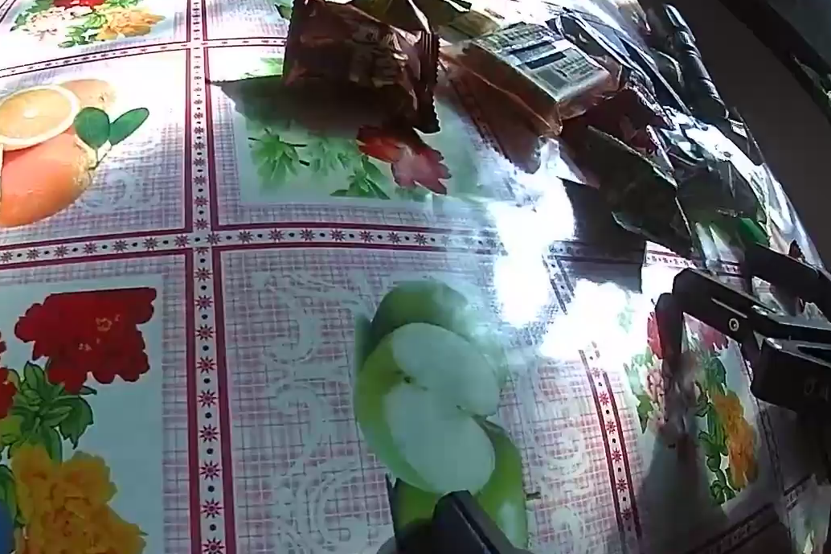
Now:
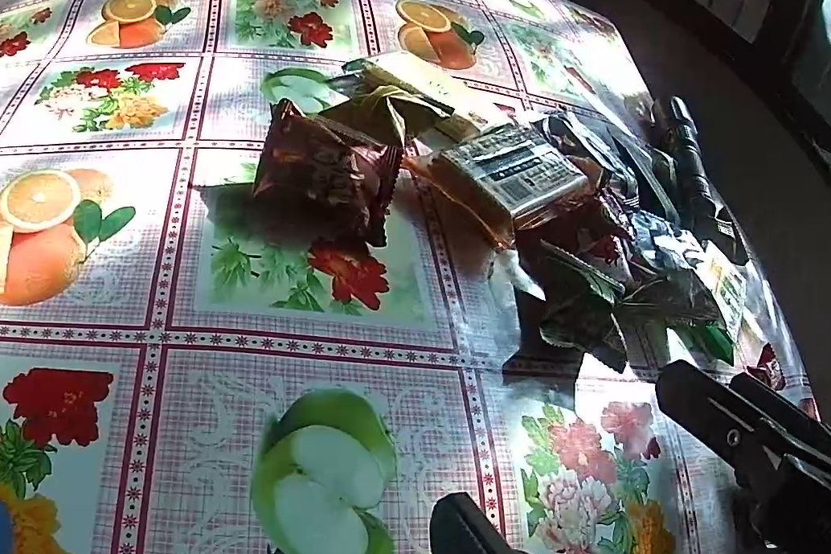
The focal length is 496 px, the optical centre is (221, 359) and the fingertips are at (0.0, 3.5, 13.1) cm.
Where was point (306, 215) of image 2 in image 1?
[344, 103]
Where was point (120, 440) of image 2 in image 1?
[178, 368]
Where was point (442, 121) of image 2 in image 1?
[459, 16]
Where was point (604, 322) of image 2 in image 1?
[670, 205]
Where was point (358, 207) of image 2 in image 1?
[405, 88]
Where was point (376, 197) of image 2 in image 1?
[419, 81]
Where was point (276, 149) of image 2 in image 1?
[302, 36]
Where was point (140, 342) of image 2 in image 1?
[183, 247]
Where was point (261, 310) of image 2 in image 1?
[321, 200]
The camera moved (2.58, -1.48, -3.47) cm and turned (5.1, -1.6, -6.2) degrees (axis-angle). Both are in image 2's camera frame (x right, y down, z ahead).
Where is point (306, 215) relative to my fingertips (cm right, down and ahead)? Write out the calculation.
In image 1: (344, 103)
Lens distortion: too large to triangulate
Depth by eye ≈ 21.9 cm
Right of the camera ≈ 3.9 cm
Down from the camera ≈ -6.6 cm
From the fingertips = (right, down, depth) − fingertips = (3.9, -6.6, 21.9) − (0.0, 3.5, 13.1) = (3.9, -10.1, 8.8) cm
Between the fingers? no
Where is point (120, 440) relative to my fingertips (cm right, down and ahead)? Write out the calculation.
In image 1: (178, 368)
Lens distortion: small
Without the rotation = (178, 368) rotated by (-5.1, 1.6, 6.2) degrees = (189, 408)
Shift in x = 189 − 120 = 69 px
Pixels from centre = 189 − 221 = -32 px
Depth = (focal length × move right − pixels from centre × move ahead) / shift = (496 × 2.58 − (-32) × (-3.47)) / 69 = (1279.68 − 111.04) / 69 = 1168.64 / 69 = 16.9 cm
Right of the camera = (x − centre x) × depth / focal length = (120 − 221) × 16.9 / 496 = -3.4 cm
Down from the camera = (y − centre y) × depth / focal length = (440 − 359) × 16.9 / 496 = 2.8 cm
From the fingertips = (right, down, depth) − fingertips = (-3.4, 2.8, 16.9) − (0.0, 3.5, 13.1) = (-3.4, -0.7, 3.8) cm
Between the fingers? no
